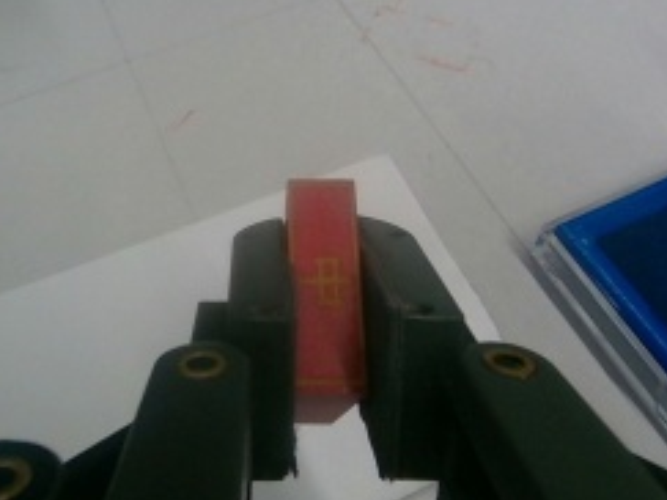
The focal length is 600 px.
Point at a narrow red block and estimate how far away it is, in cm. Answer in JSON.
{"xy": [319, 199], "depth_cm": 10.0}
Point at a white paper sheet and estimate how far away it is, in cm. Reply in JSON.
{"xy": [75, 333], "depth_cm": 18.3}
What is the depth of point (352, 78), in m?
0.229
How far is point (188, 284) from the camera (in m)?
0.189
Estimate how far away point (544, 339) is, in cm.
17.3
